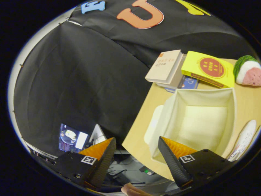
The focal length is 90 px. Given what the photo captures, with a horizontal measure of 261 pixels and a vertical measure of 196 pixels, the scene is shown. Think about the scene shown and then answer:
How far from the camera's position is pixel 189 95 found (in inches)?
9.45

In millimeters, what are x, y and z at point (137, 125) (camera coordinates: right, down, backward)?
(38, 188, -503)

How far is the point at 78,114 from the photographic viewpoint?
68.3 cm

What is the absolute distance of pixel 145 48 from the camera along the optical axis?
63.9 cm

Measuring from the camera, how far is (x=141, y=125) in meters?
0.480

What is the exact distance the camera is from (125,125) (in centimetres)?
91.5

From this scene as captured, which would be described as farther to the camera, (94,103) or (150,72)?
(94,103)

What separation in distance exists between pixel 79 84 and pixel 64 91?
16.8cm

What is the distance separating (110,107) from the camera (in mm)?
808

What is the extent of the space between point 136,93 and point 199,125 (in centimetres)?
70.1

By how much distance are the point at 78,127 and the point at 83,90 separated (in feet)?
1.352

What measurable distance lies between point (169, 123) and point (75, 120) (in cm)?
78.8

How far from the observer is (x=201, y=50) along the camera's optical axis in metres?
0.345

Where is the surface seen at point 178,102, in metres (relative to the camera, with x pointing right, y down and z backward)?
(0.160, 0.019, -0.260)

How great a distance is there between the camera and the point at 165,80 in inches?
14.50

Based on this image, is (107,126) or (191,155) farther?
(107,126)

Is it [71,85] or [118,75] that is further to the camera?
[118,75]

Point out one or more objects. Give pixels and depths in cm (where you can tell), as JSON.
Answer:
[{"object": "beige-covered book", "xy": [164, 66], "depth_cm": 41.3}, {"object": "light wooden table", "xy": [250, 100]}, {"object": "storage box", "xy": [196, 119], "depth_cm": 25.7}, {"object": "red round emblem", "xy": [209, 69], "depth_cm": 24.1}, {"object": "black cloth wall", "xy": [76, 81], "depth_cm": 63.1}, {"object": "plush watermelon slice", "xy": [250, 72]}]
